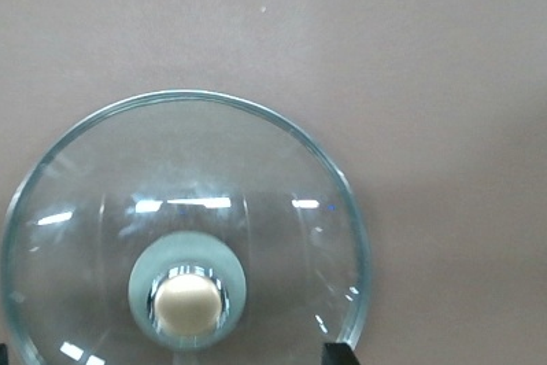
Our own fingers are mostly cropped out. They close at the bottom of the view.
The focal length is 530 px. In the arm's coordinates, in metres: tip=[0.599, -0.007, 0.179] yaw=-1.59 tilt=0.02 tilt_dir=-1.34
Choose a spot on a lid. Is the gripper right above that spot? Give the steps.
Lid: at (183, 272)
Where the gripper would land: (177, 234)
Gap right in the picture ≈ 0.003 m
Gap up in the picture ≈ -0.017 m
Picture right, in the arm's axes = (cos(yaw), sin(yaw)) = (cos(-1.59), sin(-1.59)) = (-0.019, -1.000)
Picture up, in the arm's axes = (-sin(yaw), cos(yaw)) = (1.000, -0.019)
Move = gap right * picture right + gap up * picture up = 0.003 * (-0.019, -1.000) + (-0.017) * (1.000, -0.019) = (-0.017, -0.003) m
Target = tip + move = (0.599, -0.007) + (-0.017, -0.003) = (0.582, -0.010) m
Distance to move = sqrt((-0.017)^2 + (-0.003)^2) = 0.017 m
Lined up (within 0.02 m)? 0.017 < 0.02, so yes
